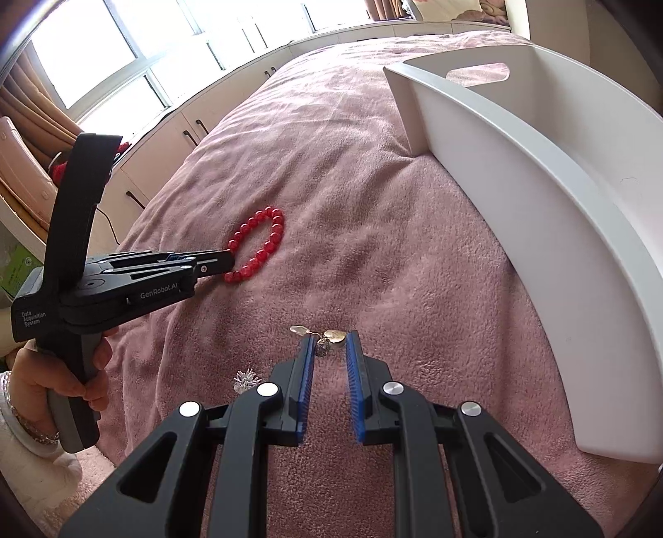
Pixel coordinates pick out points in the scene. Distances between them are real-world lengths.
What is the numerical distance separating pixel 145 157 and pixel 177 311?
0.835 metres

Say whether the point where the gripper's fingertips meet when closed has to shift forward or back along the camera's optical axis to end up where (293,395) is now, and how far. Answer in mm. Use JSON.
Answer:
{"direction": "back", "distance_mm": 53}

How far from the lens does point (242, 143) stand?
1.075 ft

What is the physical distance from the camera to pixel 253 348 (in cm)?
16.7

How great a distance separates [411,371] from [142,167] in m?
0.997

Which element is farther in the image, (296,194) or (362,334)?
(296,194)

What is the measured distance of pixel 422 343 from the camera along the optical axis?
13.2cm

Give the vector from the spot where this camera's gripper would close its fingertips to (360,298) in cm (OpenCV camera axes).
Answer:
(1.7, -2.2, 3.1)

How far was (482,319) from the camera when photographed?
0.124 m

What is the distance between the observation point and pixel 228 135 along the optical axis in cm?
37.2

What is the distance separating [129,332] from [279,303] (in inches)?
7.99

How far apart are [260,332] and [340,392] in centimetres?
7.2

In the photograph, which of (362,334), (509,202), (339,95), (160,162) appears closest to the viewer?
(509,202)

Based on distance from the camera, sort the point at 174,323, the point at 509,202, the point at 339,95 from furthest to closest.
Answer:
1. the point at 339,95
2. the point at 174,323
3. the point at 509,202

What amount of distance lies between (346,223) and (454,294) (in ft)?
0.324

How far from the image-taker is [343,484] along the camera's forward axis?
0.105 m

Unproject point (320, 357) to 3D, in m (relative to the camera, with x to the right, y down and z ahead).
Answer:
(-0.006, 0.050, 0.149)

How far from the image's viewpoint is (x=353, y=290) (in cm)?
16.5

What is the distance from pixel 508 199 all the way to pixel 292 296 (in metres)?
0.150

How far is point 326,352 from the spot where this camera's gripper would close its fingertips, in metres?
0.022

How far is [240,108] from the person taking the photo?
0.453 m

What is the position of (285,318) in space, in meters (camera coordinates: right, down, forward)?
(-0.031, 0.029, 0.170)

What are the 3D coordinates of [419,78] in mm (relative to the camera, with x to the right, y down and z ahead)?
(55, -123, 116)

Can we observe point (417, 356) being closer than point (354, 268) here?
Yes

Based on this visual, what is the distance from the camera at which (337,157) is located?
240 millimetres

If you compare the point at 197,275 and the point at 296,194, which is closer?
the point at 197,275

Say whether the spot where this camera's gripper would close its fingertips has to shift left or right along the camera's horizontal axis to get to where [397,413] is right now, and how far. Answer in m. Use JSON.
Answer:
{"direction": "right", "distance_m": 0.020}
